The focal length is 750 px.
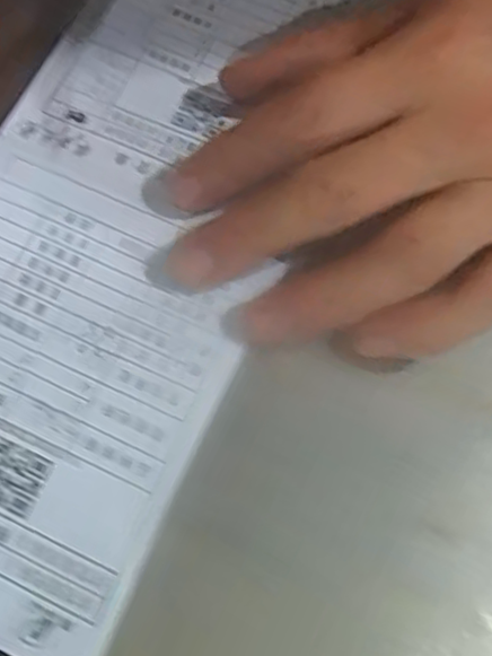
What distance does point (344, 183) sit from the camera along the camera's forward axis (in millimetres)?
199

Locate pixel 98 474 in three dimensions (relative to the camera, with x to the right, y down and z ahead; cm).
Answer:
(-3.9, 3.7, 19.1)

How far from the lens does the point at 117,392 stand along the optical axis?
0.20m

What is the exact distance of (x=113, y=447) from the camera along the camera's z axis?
0.19 m

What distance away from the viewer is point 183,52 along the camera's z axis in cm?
25.0

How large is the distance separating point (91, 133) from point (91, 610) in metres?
0.14

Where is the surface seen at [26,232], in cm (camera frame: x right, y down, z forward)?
(-6.5, -2.8, 21.1)

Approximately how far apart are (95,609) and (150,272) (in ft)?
0.30

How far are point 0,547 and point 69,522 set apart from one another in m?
0.02

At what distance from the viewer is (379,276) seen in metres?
0.20

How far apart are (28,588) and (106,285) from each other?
0.08 metres

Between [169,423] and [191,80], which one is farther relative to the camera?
[191,80]

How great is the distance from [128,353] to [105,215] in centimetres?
4.5

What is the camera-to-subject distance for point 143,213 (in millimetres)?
222

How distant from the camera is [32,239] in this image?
211 millimetres

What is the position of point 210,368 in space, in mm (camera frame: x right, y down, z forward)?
(-11, 11, 207)

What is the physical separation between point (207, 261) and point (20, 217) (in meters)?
0.06

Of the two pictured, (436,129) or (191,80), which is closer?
(436,129)

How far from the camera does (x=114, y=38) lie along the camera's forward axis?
0.25 meters

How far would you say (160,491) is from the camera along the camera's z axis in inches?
7.54
